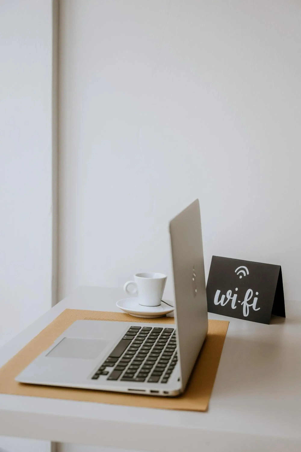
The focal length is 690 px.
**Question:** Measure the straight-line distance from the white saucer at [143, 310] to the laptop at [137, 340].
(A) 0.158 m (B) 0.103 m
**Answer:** A

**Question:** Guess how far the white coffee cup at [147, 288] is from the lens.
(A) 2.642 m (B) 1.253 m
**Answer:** B

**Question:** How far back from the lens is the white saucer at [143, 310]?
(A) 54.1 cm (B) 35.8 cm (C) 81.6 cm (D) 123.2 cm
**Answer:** D

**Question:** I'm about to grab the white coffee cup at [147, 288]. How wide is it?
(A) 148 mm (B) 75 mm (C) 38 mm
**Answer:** B

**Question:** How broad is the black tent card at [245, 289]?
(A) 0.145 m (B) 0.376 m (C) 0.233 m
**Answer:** A

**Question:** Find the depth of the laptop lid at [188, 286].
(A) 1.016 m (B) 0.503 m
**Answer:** A

